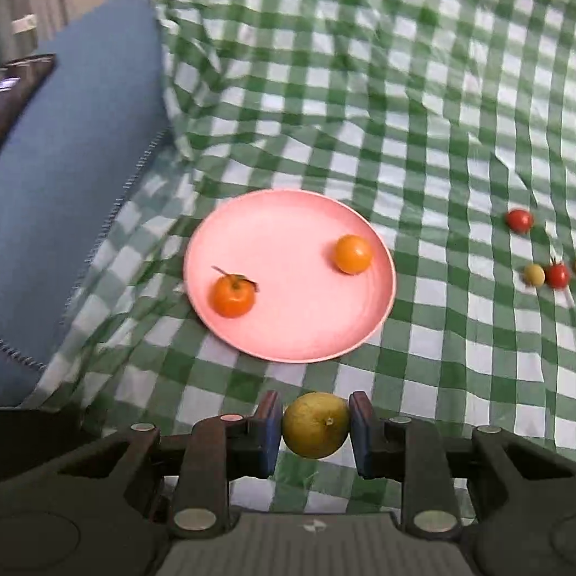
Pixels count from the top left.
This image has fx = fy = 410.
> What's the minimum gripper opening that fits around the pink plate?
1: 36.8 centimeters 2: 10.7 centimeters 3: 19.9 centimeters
3: 19.9 centimeters
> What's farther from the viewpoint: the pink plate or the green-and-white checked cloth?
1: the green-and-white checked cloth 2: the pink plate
1: the green-and-white checked cloth
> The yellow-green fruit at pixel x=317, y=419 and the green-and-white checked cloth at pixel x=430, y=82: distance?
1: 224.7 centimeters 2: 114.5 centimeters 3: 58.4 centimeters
3: 58.4 centimeters
